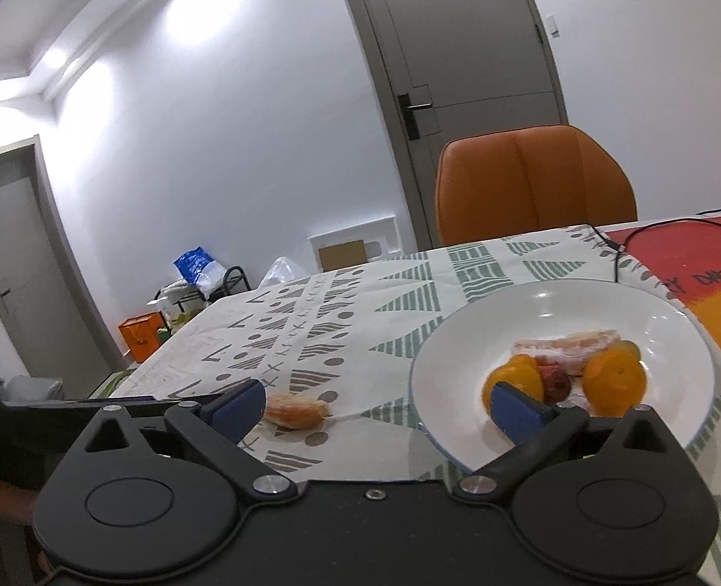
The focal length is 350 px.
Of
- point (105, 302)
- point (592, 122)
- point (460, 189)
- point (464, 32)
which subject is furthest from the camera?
point (105, 302)

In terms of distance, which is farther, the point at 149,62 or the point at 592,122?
the point at 149,62

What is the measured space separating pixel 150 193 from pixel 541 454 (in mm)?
2389

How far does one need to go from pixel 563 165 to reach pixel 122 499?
0.863m

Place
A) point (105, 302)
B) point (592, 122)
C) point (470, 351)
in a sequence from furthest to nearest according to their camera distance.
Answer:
point (105, 302), point (592, 122), point (470, 351)

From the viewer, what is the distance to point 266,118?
1610 millimetres

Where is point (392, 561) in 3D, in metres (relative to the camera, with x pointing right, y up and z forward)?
(0.004, -0.038, 0.039)

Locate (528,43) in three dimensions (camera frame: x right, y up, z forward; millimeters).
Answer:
(782, 1199, 1221)

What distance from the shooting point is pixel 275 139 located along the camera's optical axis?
5.412 feet

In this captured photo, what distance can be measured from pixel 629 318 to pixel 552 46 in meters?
1.668

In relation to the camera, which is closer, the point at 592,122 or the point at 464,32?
the point at 592,122

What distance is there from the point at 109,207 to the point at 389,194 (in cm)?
195.7

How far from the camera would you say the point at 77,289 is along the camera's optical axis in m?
2.061

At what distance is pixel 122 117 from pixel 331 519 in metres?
2.561

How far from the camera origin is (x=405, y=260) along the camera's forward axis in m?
0.529

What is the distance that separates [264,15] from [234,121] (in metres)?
0.617

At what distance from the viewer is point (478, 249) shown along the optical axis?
48.6 cm

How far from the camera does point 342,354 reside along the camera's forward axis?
33.8 cm

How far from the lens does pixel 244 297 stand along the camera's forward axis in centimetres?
60.4

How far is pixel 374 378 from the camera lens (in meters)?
0.290

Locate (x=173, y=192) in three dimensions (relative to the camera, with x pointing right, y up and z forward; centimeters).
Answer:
(-114.2, 60.8, 186.8)

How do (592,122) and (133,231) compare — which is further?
(133,231)

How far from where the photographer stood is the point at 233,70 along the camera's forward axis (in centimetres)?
151.2
